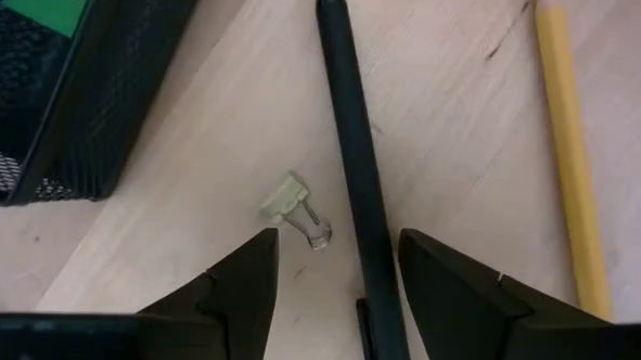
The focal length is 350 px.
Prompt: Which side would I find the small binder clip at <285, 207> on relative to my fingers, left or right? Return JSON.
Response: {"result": "left"}

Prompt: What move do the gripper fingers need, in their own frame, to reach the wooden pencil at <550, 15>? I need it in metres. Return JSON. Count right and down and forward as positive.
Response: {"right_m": 0.06, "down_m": -0.07, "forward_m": 0.02}

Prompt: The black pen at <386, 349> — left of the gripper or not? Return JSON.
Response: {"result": false}

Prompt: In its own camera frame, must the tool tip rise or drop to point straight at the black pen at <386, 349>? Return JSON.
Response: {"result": "down"}

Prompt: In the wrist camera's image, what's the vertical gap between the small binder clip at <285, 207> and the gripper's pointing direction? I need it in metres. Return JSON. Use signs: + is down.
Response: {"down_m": -0.01}

